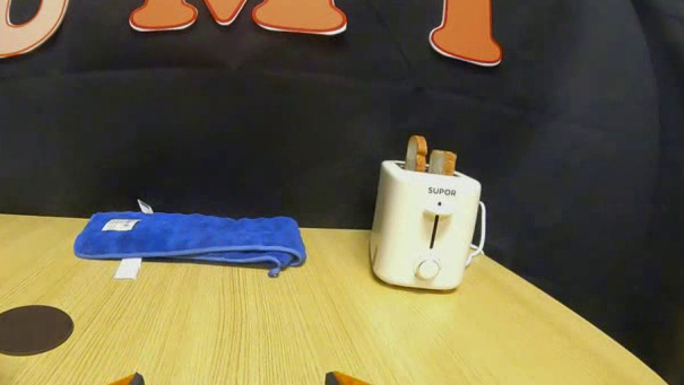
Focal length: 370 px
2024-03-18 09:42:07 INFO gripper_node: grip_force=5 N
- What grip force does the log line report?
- The log line reports a grip force of 5 N.
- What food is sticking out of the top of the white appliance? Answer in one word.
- Bread
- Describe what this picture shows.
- A white toaster and a folded blue towel sit on a light wooden table in front of a black backdrop with orange letters, with a dark round disc at the left.
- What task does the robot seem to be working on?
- Possibly making toast
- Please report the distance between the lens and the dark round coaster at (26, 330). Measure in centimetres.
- about 21.8 centimetres
